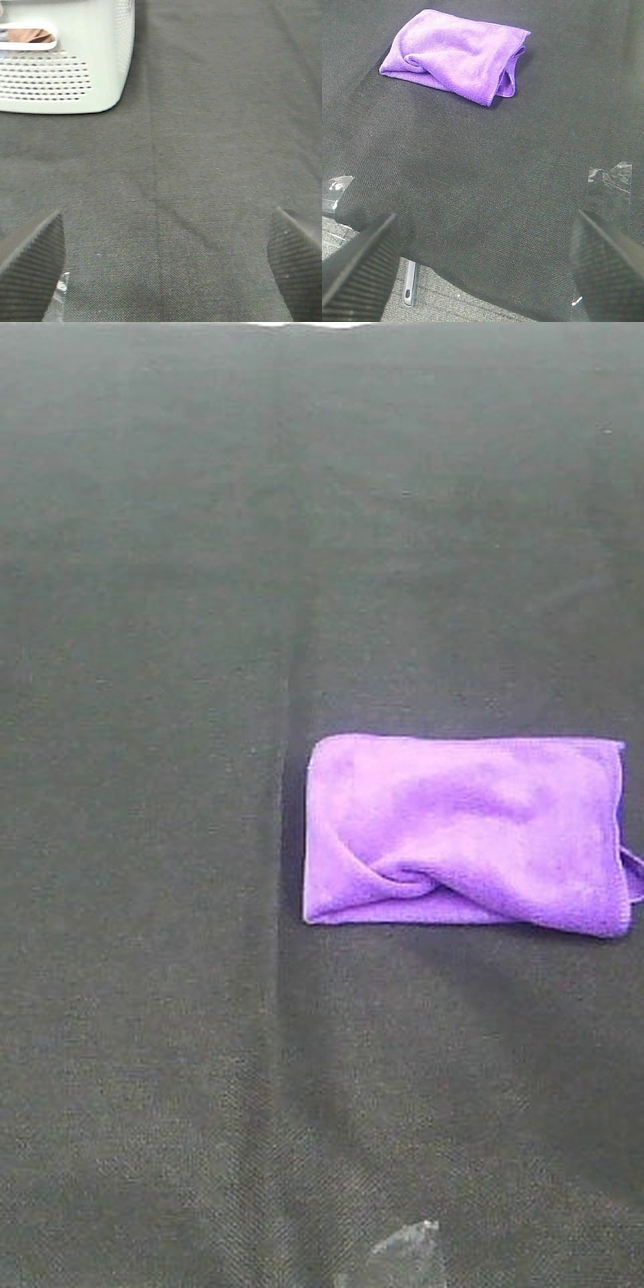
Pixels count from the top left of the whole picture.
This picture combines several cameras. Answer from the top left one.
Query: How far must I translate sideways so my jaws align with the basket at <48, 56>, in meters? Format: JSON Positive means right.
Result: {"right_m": -0.144}
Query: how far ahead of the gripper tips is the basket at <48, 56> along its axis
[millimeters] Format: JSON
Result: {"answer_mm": 332}
